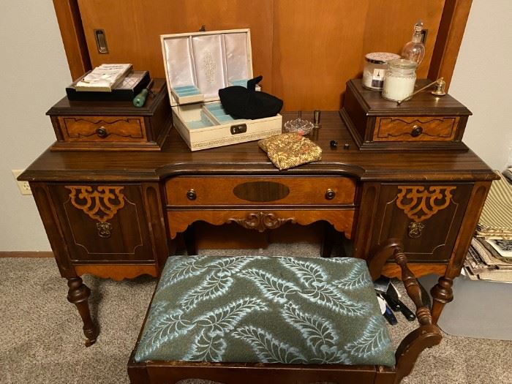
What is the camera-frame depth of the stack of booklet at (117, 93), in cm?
123.8
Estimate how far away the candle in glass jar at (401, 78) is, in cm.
123.7
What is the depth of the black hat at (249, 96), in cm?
127.0
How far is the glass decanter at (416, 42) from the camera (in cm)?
135.5
